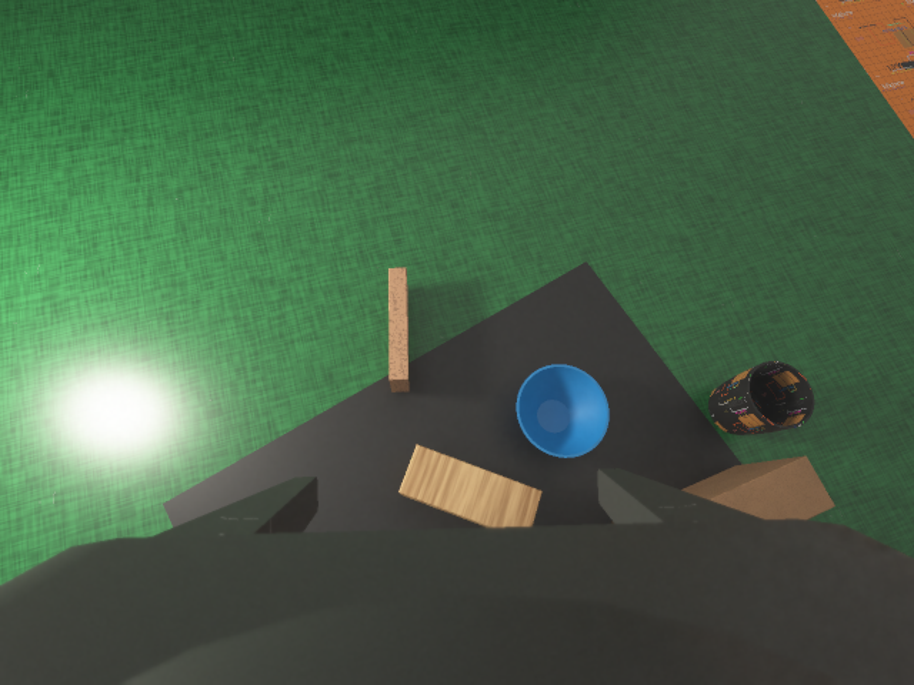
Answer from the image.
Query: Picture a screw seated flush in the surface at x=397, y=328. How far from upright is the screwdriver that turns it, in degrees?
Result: 1
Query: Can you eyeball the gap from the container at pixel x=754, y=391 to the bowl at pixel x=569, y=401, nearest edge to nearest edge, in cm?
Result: 11.9
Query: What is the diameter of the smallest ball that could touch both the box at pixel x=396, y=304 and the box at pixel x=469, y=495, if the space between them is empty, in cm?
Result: 6.3
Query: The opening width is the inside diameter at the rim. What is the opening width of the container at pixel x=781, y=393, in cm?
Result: 5.9
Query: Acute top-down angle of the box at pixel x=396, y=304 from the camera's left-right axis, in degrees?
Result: 87
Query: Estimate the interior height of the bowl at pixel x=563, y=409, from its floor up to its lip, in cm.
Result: 3.5
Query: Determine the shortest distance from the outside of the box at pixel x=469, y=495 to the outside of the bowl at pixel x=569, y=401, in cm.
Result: 3.8
